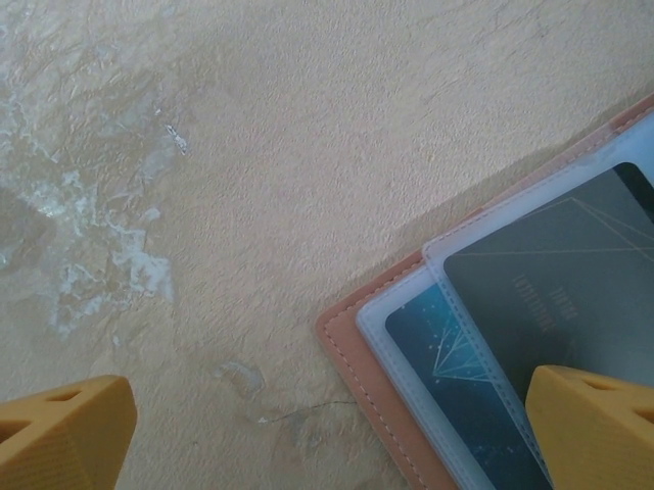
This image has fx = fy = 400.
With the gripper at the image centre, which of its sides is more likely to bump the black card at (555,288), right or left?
right

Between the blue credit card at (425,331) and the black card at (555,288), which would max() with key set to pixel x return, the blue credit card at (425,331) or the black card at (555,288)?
the black card

